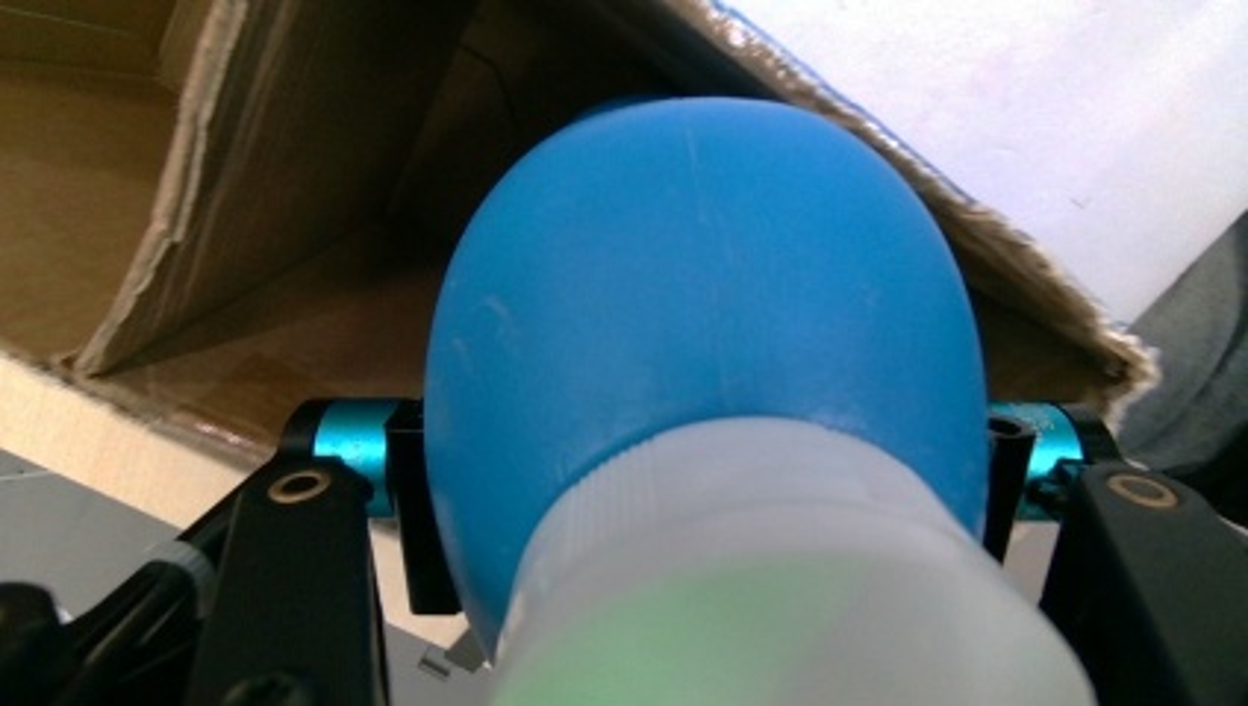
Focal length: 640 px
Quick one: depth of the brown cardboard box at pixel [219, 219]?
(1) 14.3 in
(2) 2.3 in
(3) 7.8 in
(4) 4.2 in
4
